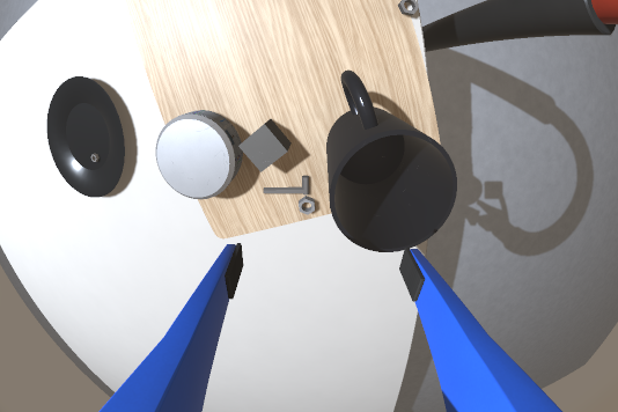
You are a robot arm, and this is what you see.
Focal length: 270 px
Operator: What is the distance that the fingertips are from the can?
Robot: 0.174 m
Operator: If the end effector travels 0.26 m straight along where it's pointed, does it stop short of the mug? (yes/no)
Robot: no
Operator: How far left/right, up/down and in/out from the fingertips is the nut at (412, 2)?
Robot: right by 0.089 m, then up by 0.150 m, then forward by 0.156 m
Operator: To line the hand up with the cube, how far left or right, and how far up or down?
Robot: left by 0.043 m, then up by 0.014 m
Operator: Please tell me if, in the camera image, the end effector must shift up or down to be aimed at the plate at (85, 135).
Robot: up
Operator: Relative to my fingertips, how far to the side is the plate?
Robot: left by 0.289 m
